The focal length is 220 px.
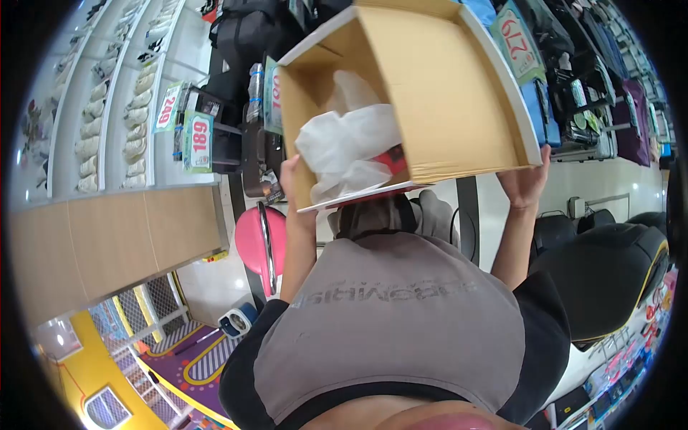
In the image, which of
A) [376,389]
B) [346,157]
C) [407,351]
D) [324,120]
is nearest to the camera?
[376,389]

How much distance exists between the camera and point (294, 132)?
1.269ft

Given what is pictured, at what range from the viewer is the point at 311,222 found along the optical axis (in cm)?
41.5

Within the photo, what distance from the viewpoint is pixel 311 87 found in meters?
0.424

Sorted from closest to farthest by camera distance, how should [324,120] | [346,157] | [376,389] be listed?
[376,389]
[324,120]
[346,157]

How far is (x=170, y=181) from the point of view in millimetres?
1334

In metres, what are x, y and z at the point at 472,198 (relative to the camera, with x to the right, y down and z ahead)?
(0.902, -0.112, 1.410)

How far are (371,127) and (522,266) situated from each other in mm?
388

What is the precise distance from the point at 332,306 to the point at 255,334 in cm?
12.3

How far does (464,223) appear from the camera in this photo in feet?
4.825

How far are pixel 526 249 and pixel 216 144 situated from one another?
43.79 inches

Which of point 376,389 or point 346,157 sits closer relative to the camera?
point 376,389

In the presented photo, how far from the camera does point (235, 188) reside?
6.097 feet

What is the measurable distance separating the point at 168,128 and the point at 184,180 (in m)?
1.064

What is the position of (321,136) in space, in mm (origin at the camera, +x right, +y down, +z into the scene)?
(-43, -129, 354)

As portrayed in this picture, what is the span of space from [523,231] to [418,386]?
0.348 m

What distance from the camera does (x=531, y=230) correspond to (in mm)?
310

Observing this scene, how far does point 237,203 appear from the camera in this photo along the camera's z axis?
187.8 centimetres

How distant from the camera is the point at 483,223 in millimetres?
1430

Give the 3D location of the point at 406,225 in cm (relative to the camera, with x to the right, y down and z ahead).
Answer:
(12.6, 2.4, 45.4)

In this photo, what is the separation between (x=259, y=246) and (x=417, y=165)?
2.355 ft

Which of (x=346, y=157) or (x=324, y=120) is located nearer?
(x=324, y=120)
